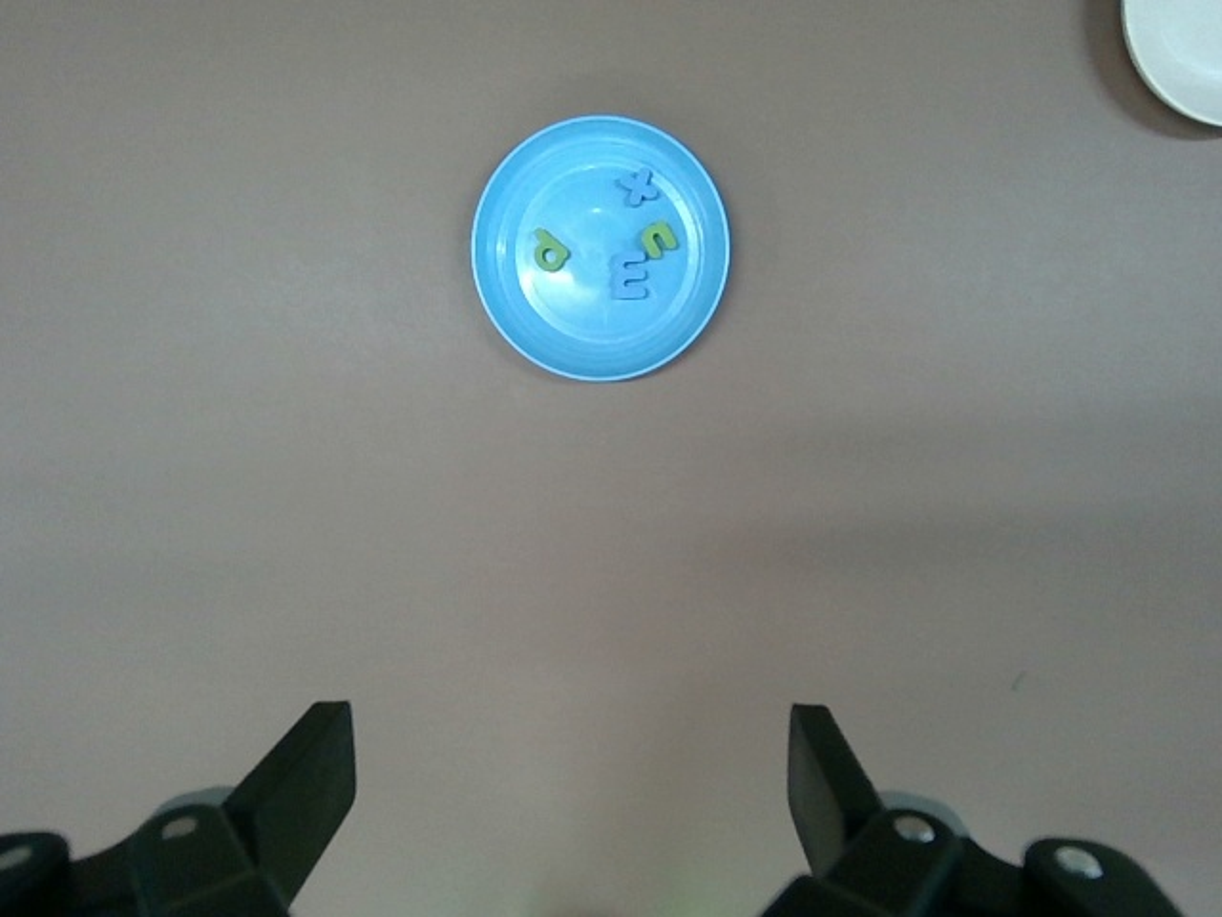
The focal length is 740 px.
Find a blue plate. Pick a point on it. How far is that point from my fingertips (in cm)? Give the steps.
Where the fingertips would meet: pixel (570, 746), depth ≈ 16.4 cm
Blue plate: pixel (600, 237), depth ≈ 58.6 cm
Forward = object depth - fingertip depth = 58.6 - 16.4 = 42.2 cm
Right of the fingertips ≈ -0.3 cm
Down from the fingertips ≈ -24.3 cm
Distance = √(forward² + right² + down²) = √(42.2² + (-0.3)² + (-24.3)²) = 48.7 cm
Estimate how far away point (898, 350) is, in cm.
59.8
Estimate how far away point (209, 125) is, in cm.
58.4
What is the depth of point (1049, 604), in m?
0.627
